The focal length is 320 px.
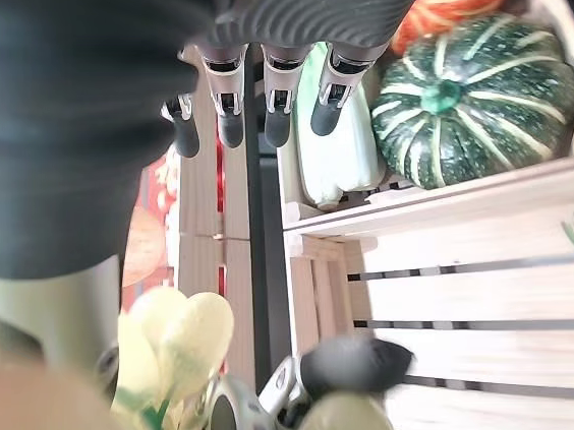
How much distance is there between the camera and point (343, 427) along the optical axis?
0.314 feet

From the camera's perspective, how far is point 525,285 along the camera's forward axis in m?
0.424

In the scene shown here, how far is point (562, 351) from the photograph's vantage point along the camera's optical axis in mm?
398

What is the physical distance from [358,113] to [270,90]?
0.331 meters

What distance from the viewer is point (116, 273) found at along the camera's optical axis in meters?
0.068

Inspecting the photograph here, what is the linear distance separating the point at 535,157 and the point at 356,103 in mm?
216

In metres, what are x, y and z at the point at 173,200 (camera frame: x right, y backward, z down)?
(-0.159, -0.439, -0.020)

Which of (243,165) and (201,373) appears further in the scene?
(243,165)

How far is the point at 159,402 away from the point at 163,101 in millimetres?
108

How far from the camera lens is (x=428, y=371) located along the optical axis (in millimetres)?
472

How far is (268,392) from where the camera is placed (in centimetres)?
12.1

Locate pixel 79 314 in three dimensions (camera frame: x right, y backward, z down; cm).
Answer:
(-4.0, -5.9, 1.9)

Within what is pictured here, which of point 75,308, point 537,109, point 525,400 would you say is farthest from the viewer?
point 525,400

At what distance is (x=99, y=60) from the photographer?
45mm

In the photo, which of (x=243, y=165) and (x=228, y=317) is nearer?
(x=228, y=317)

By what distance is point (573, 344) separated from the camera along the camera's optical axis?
0.393 m

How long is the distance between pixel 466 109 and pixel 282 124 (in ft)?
0.962

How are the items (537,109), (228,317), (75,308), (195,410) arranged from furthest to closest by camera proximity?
(537,109) → (228,317) → (195,410) → (75,308)

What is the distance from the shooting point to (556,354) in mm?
401

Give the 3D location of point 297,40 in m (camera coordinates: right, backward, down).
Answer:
(0.003, -0.085, -0.045)

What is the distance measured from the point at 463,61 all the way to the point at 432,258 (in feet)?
0.856

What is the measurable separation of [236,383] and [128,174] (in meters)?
0.100

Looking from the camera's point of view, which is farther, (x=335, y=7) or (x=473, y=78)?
(x=473, y=78)
